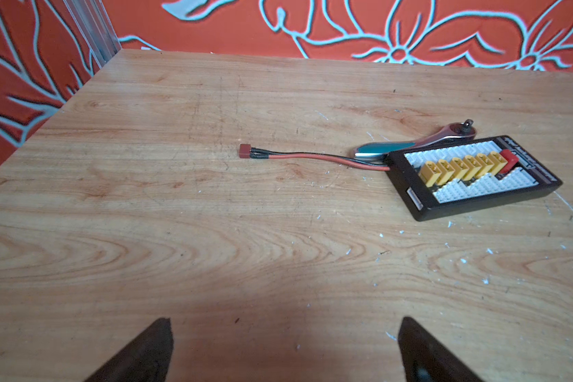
Prompt: How long is the black connector board at column 453, row 197 in actual size? No need to be exact.
Response: 14 centimetres

